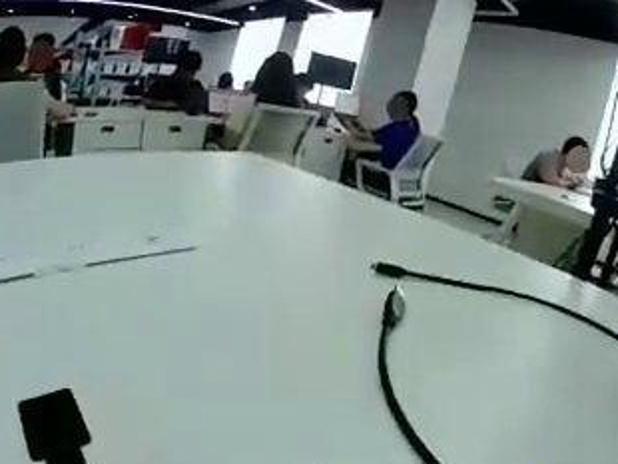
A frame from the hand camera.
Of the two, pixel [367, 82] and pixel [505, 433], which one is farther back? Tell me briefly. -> Of the pair pixel [367, 82] and pixel [505, 433], the one farther out is pixel [367, 82].
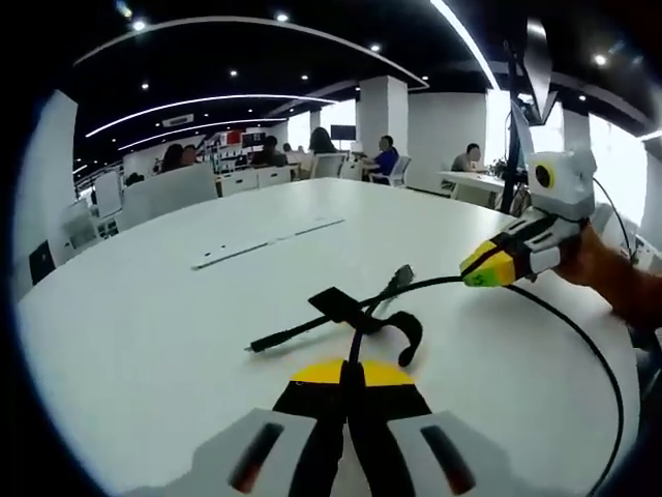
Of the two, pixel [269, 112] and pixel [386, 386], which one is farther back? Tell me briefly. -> Of the pair pixel [269, 112] and pixel [386, 386], the one farther out is pixel [269, 112].
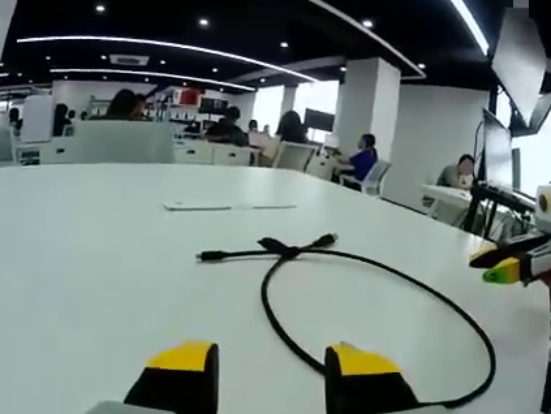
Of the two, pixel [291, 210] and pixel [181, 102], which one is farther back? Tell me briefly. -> Of the pair pixel [291, 210] and pixel [181, 102], the one farther out is pixel [181, 102].
